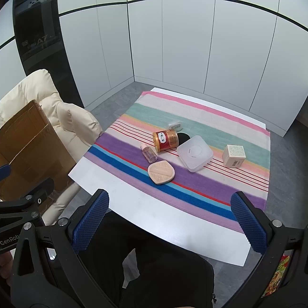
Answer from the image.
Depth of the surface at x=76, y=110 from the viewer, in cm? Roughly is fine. Roughly 48 centimetres from the viewpoint.
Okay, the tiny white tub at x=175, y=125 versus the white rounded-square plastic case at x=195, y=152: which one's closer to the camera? Going with the white rounded-square plastic case.
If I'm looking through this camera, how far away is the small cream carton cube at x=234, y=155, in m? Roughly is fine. Its depth is about 0.34 metres.
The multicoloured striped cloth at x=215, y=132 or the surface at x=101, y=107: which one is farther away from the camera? The surface at x=101, y=107 is the farther one.
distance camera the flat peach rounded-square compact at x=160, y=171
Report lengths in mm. Roughly 368 millimetres from the viewpoint.
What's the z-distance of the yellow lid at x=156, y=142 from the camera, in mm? Roughly 396 millimetres.
